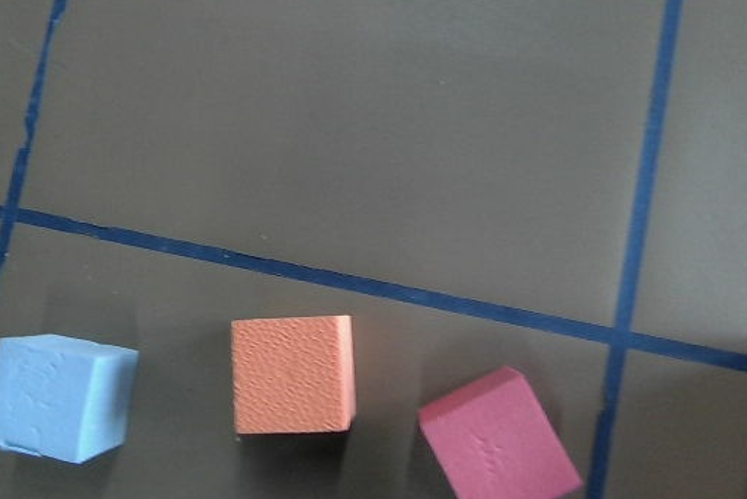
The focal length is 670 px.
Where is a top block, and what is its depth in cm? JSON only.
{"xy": [294, 361], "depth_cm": 36.0}
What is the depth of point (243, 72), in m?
0.443
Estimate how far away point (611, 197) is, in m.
0.405
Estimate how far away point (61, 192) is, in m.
0.450
